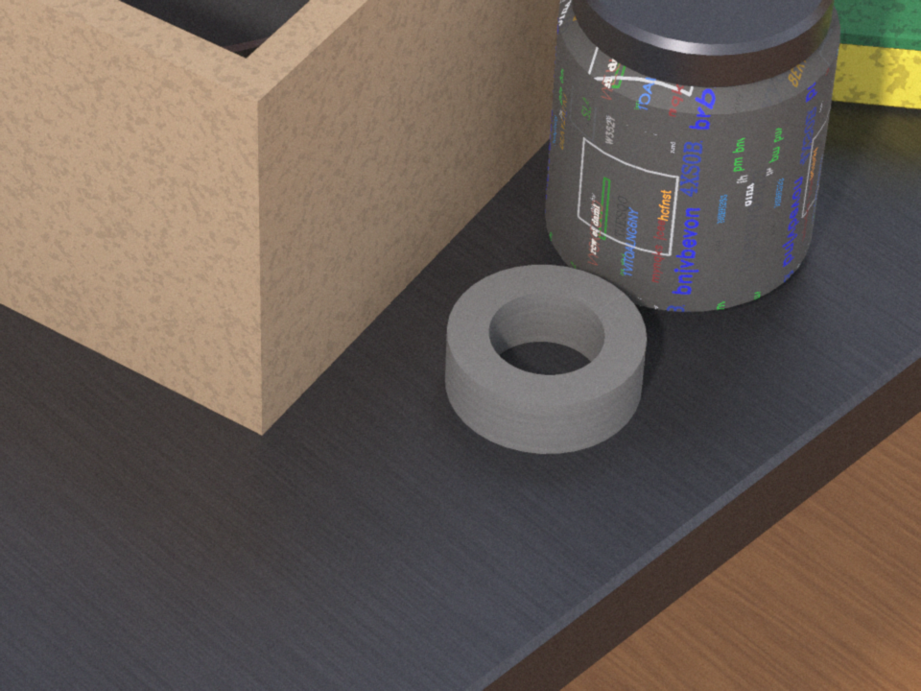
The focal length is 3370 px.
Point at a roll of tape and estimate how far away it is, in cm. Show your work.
Position in the image: (539, 398)
Endpoints: (446, 349), (642, 369)
Size in the image = sqrt((642 - 446)^2 + (369 - 349)^2) = 197 px
Physical size ≈ 5.4 cm
Depth = focal length * physical size / size in the image = 3370 * 5.4 / 197 = 92.4 cm
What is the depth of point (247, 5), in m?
1.039
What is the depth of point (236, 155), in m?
0.852
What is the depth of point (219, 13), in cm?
103.6
